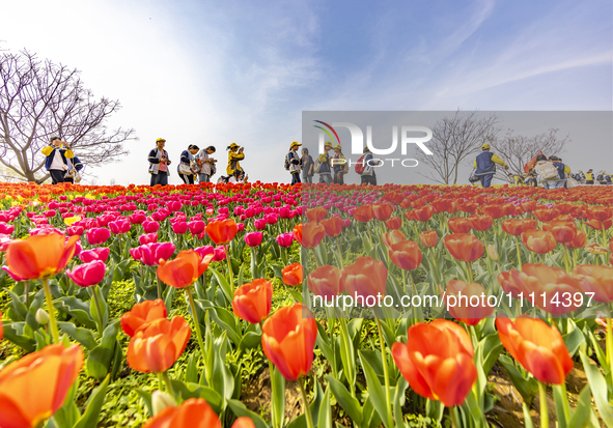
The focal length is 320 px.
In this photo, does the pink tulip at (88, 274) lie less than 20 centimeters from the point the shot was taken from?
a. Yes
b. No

b

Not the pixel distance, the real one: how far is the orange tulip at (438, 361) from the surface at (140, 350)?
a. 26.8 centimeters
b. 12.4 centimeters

a

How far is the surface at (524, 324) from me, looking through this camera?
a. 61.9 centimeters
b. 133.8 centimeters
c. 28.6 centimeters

c

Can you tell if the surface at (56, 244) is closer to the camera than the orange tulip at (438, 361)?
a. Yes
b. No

b

